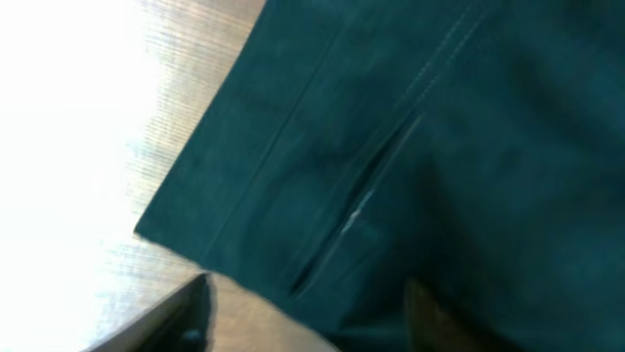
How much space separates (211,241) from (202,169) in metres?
0.044

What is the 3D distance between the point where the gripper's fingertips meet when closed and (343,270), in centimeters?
11.8

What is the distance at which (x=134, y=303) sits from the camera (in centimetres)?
18.7

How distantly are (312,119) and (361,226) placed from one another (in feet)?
0.248

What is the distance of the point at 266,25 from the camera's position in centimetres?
18.1

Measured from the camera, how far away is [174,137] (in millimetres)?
178

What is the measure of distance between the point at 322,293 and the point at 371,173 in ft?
0.279

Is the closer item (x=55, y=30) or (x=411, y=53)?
(x=55, y=30)

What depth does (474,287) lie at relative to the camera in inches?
8.39

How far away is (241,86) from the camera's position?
183mm

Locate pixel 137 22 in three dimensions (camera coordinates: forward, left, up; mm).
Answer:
(165, 93, 81)

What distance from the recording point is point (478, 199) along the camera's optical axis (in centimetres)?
20.6

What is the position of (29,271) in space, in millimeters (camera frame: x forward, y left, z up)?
(171, 154, -51)

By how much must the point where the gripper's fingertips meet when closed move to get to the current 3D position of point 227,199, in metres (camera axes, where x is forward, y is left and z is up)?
(0.095, 0.051, 0.020)

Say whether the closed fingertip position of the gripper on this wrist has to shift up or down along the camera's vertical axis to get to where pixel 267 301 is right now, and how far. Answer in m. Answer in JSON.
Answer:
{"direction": "down", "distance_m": 0.048}

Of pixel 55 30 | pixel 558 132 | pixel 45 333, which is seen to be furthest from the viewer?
pixel 558 132

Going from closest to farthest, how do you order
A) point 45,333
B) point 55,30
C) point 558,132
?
point 55,30 < point 45,333 < point 558,132

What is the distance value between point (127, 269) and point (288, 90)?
141 mm

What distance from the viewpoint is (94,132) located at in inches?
6.62

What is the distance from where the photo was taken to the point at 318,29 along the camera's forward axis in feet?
0.612

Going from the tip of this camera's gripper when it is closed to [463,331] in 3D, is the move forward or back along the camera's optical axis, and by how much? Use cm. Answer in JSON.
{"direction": "back", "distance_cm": 3.3}

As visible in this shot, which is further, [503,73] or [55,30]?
[503,73]

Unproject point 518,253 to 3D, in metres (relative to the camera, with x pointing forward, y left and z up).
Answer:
(0.205, -0.134, -0.050)

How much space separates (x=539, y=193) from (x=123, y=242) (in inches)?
10.20

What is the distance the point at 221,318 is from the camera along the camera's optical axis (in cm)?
20.1

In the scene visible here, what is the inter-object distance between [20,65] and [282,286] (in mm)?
185
